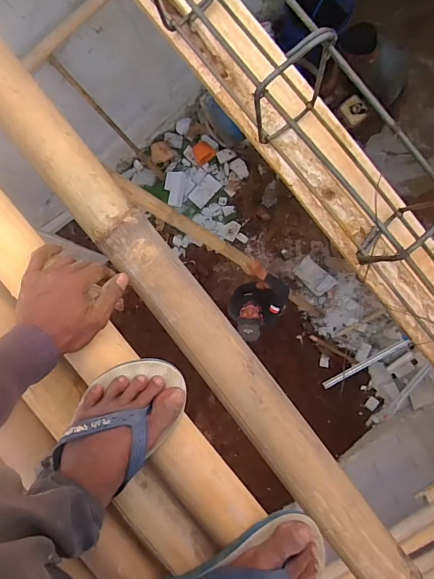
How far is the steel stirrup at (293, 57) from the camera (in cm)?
47.3
